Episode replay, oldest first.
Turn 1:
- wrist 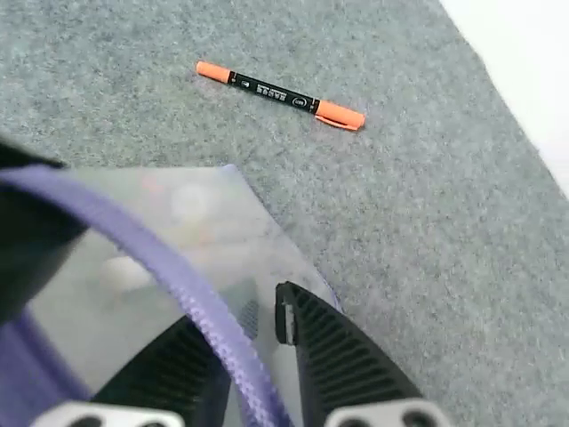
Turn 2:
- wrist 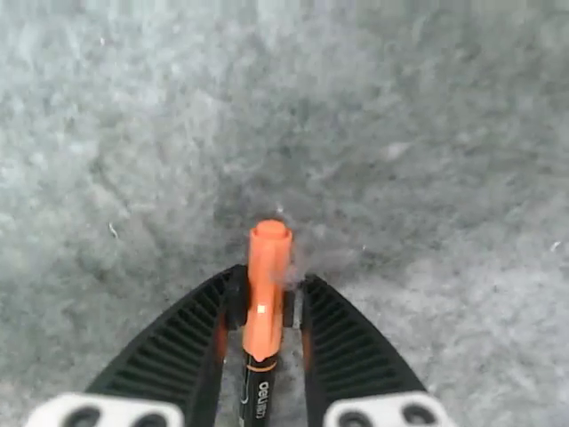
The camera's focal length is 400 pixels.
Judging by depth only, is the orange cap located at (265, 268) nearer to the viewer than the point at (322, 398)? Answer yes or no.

no

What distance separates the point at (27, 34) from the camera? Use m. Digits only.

0.107

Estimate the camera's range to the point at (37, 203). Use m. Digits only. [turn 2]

0.123

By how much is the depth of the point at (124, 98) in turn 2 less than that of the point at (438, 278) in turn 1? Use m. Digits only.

0.205

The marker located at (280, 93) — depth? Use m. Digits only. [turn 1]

0.320

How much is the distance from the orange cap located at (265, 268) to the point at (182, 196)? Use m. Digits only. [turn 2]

0.032

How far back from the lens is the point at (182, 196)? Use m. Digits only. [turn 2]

0.117

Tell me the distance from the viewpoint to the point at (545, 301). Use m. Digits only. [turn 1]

0.335

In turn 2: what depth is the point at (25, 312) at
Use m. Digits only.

0.137

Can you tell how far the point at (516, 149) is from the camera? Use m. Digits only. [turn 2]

0.103

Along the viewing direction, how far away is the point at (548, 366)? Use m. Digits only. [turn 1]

0.316

